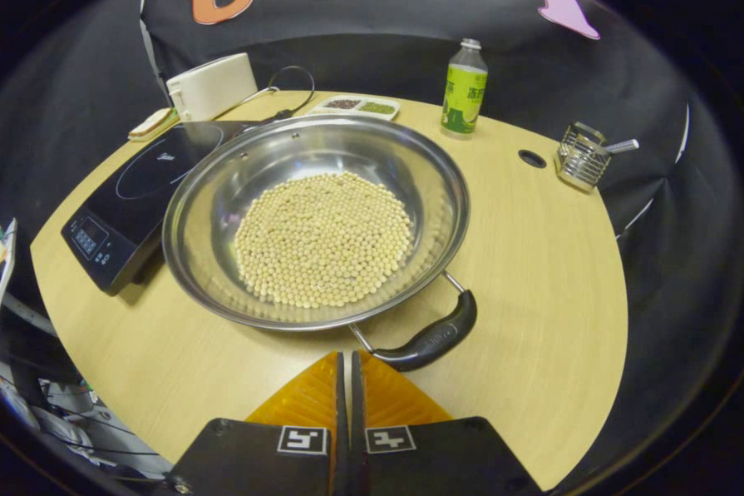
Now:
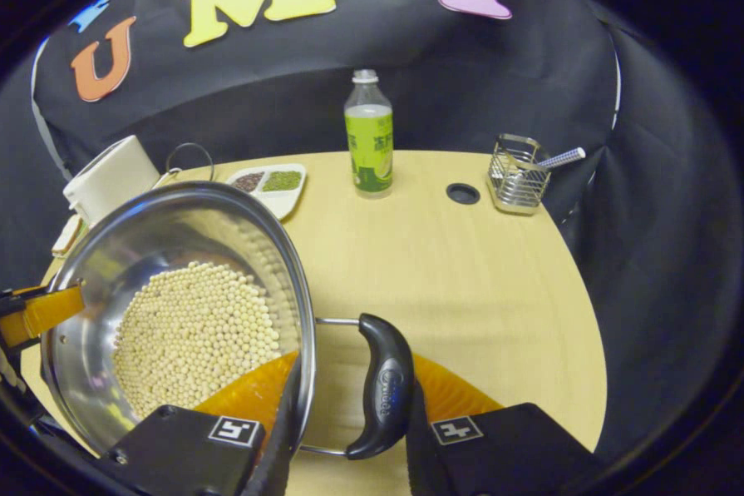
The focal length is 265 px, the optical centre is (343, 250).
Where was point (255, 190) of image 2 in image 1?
[352, 111]
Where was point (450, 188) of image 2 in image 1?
[521, 152]
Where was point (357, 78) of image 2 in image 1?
[464, 43]
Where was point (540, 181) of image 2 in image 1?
[602, 163]
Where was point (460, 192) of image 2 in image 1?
[530, 158]
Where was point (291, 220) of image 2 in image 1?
hidden
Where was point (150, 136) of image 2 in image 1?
[256, 58]
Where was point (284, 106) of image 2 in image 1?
[390, 59]
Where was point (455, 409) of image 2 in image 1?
on the gripper
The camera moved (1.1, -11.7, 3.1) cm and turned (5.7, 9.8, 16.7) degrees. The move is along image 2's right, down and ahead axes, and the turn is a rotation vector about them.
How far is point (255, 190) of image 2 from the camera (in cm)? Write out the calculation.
Same point in image 1: (352, 111)
Lens distortion: too large to triangulate
Estimated depth ≈ 42.3 cm
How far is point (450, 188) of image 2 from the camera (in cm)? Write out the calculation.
Same point in image 1: (521, 152)
Lens distortion: too large to triangulate
Estimated depth ≈ 40.4 cm
